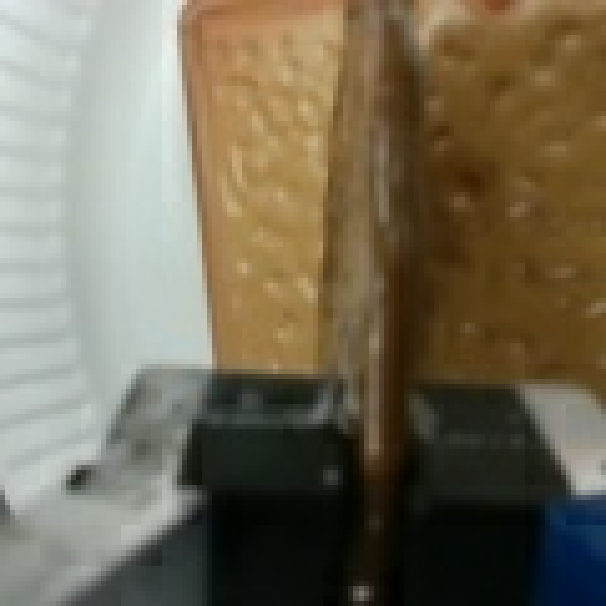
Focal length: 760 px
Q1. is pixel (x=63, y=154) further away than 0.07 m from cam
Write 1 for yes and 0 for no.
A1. 1

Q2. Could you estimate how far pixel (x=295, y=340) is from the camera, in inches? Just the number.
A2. 4.8

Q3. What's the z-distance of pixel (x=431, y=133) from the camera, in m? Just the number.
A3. 0.101

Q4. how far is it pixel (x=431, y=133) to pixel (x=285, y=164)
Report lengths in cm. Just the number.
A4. 2.6

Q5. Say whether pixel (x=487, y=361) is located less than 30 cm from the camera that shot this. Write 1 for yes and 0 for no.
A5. 1

